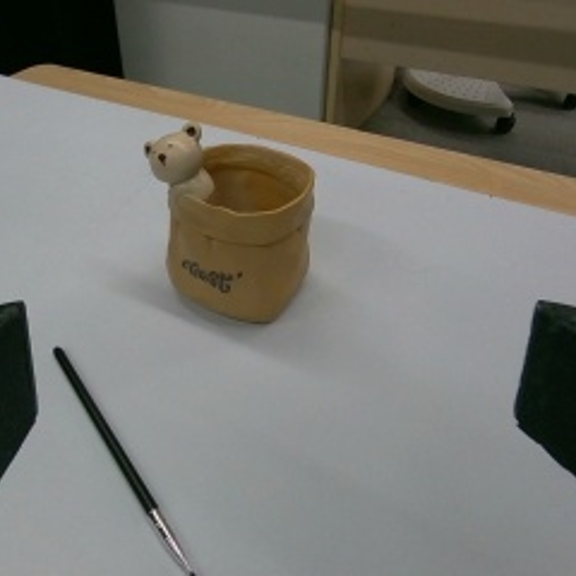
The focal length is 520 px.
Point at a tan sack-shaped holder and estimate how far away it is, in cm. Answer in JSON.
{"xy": [241, 231], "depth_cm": 25.6}
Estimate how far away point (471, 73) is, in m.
1.321
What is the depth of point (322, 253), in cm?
34.7
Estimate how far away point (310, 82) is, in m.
1.503
